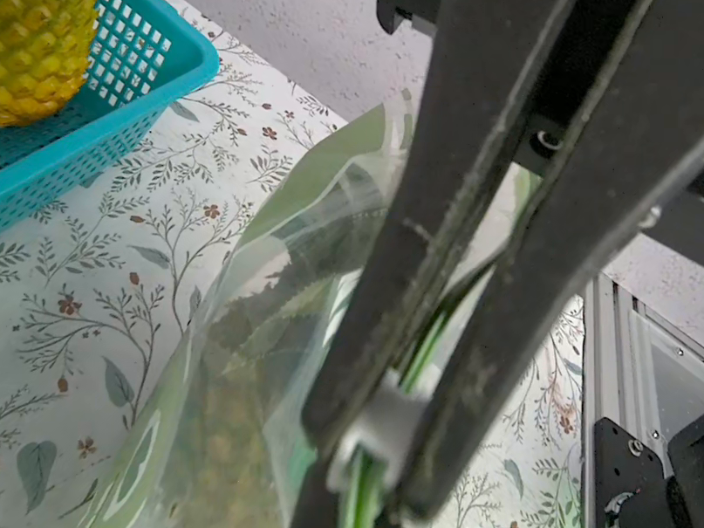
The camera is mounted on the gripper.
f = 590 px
How much distance separates the camera from the green zip strip at (x=358, y=520)?
Options: 3 in | 7 in | 13 in
-> 3 in
pixel (x=215, y=256) or pixel (x=2, y=29) nearer to camera
Options: pixel (x=215, y=256) | pixel (x=2, y=29)
-> pixel (x=2, y=29)
Give me the range from the camera to pixel (x=669, y=168).
Options: 3 in | 2 in
-> 3 in
So how far away from us is pixel (x=201, y=45) in this picture?
Options: 31 in | 17 in
-> 17 in
Give me the depth of pixel (x=191, y=229).
Options: 18 in | 9 in
-> 18 in
Seen from the camera, which is farther off, pixel (x=52, y=416) or pixel (x=60, y=67)?
Options: pixel (x=52, y=416) | pixel (x=60, y=67)
-> pixel (x=60, y=67)
What's the spatial distance between pixel (x=2, y=29) and pixel (x=52, y=416)?
Options: 29 in | 16 in | 9 in
-> 9 in
How far do you reckon the green zip strip at (x=358, y=520) is from pixel (x=191, y=229)?
Options: 8 in | 66 in | 32 in | 16 in
-> 16 in
